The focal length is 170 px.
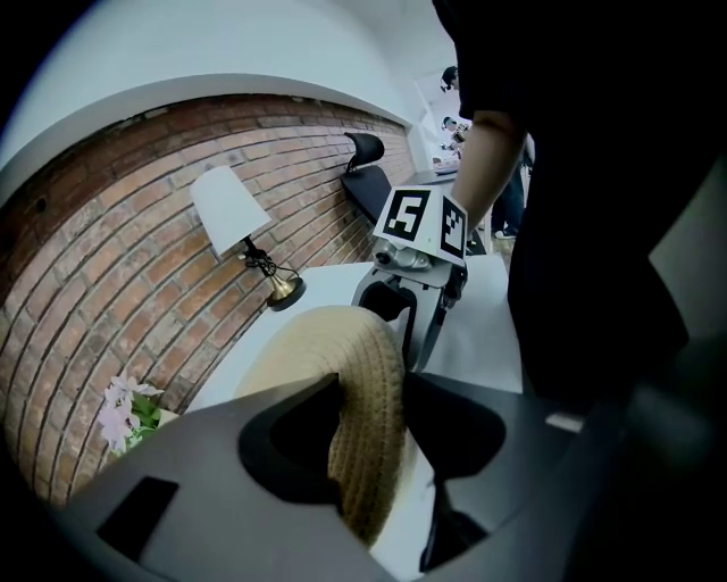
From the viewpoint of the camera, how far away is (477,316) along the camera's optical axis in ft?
0.796

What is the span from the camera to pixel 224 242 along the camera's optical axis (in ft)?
1.020

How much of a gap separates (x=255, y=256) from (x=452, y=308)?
18.83 inches

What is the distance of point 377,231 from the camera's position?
19.9 centimetres

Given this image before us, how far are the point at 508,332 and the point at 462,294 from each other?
0.102 metres

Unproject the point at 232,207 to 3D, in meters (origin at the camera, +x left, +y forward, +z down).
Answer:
(0.298, 0.304, -0.184)

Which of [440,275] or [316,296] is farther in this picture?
[316,296]

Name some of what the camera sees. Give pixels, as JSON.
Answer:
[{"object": "round beige woven-rope lid", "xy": [343, 373]}]

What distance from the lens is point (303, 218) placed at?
643 mm

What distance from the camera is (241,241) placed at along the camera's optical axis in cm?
42.6

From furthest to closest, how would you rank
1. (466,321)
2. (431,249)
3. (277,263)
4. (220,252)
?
(277,263) > (220,252) > (466,321) > (431,249)

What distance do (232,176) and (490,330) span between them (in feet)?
1.955

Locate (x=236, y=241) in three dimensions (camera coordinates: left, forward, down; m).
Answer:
(0.282, 0.316, -0.106)

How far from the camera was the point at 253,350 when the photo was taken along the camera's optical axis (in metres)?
0.367

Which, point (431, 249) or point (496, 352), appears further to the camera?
point (496, 352)

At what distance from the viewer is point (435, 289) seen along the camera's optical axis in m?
0.165

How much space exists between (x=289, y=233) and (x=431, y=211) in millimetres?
581

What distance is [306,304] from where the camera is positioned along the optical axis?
438mm
